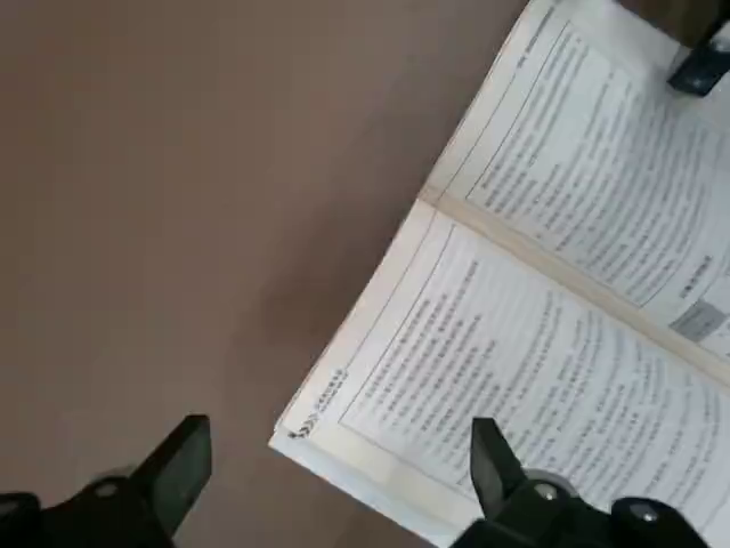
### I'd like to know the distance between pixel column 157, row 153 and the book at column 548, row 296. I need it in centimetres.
22.9 cm

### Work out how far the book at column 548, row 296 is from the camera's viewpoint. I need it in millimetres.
236 mm

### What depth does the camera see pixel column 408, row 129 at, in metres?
0.258 m

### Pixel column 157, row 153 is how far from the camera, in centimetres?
24.8 cm

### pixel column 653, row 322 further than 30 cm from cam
No

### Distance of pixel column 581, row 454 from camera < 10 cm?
No

